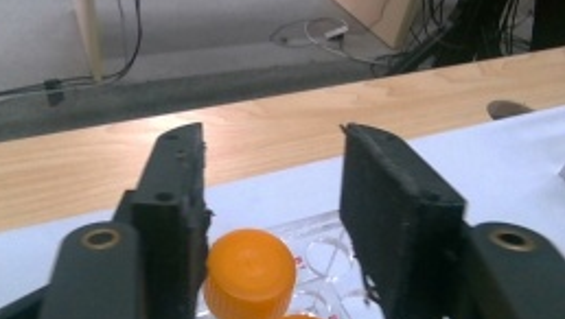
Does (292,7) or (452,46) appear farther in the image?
(292,7)

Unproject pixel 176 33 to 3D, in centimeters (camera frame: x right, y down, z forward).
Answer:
(-41.4, -48.8, 180.6)

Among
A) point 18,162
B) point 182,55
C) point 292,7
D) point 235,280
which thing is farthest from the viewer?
point 292,7

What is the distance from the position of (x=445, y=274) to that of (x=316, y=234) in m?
0.199

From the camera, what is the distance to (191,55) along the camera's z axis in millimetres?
1695

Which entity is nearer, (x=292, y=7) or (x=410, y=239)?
(x=410, y=239)

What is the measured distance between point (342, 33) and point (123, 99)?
956 mm

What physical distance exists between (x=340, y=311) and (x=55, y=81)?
4.868ft

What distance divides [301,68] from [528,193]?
57.25 inches

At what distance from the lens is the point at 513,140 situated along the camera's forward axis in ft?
1.232

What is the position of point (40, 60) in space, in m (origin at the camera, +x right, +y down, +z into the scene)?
(-0.841, -0.347, 1.560)

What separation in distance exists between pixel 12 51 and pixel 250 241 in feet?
5.862

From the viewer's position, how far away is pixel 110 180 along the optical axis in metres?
0.307

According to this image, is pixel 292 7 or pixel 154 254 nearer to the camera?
pixel 154 254

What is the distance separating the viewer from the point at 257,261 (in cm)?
10.8

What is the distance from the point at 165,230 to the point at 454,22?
1.563 metres

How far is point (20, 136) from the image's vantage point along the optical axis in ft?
4.103

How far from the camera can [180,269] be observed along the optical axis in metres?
0.074

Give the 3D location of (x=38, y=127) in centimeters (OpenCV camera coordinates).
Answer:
(-70.0, -9.1, 128.8)

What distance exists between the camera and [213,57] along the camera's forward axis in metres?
1.707

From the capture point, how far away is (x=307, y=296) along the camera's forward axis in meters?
0.247

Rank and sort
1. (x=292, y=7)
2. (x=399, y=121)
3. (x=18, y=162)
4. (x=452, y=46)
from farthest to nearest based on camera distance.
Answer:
(x=292, y=7), (x=452, y=46), (x=399, y=121), (x=18, y=162)

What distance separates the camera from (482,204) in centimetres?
31.8
